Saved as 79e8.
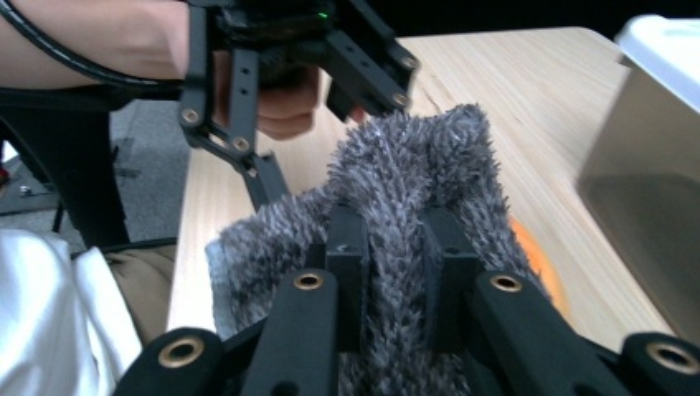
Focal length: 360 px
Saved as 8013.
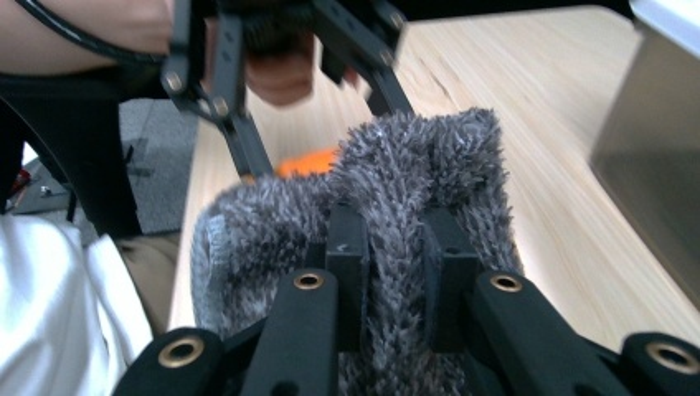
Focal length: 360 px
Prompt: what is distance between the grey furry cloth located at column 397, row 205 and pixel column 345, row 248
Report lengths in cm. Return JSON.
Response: {"estimate_cm": 1.8}

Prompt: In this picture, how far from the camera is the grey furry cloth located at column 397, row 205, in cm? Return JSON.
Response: {"estimate_cm": 8.3}

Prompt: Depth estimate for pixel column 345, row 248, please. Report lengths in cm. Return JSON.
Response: {"estimate_cm": 7.2}

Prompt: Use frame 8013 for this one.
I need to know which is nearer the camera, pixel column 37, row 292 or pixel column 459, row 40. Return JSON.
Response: {"estimate": "pixel column 37, row 292"}

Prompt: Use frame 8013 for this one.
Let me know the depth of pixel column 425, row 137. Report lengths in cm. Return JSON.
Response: {"estimate_cm": 8.5}

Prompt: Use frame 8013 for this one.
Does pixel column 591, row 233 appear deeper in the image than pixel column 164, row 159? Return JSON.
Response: {"estimate": false}

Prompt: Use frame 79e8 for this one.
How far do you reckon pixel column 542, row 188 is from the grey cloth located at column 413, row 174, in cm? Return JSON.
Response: {"estimate_cm": 28.1}

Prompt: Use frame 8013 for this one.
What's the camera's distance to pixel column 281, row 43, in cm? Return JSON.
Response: {"estimate_cm": 19.2}

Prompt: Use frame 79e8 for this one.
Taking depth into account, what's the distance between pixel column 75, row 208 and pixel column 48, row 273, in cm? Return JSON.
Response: {"estimate_cm": 19.8}

